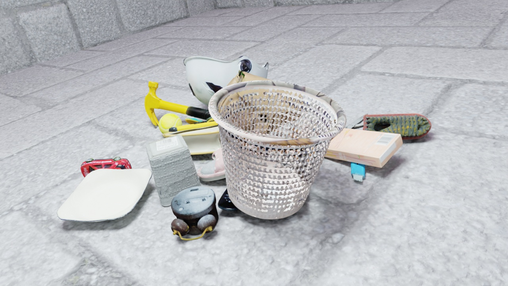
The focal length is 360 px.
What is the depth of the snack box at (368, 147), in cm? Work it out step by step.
Edges: (329, 143), (396, 151)
Actual span ≈ 14.4 cm
Span in pixels = √((396 - 329)² + (151 - 143)²) = 67 px
Distance from the camera = focal length · actual span / span in pixels = 360 · 14.4 / 67 = 77.4 cm
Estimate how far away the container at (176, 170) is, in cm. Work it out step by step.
Edges: (150, 142), (169, 206)
Actual span ≈ 13.8 cm
Span in pixels = √((169 - 150)² + (206 - 142)²) = 67 px
Distance from the camera = focal length · actual span / span in pixels = 360 · 13.8 / 67 = 74.1 cm
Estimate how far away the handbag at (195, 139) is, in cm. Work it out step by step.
Edges: (163, 137), (218, 130)
Actual span ≈ 14.6 cm
Span in pixels = √((218 - 163)² + (137 - 130)²) = 55 px
Distance from the camera = focal length · actual span / span in pixels = 360 · 14.6 / 55 = 95.6 cm
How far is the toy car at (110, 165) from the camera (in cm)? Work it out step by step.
Edges: (80, 169), (128, 160)
Actual span ≈ 11.5 cm
Span in pixels = √((128 - 80)² + (169 - 160)²) = 49 px
Distance from the camera = focal length · actual span / span in pixels = 360 · 11.5 / 49 = 84.5 cm
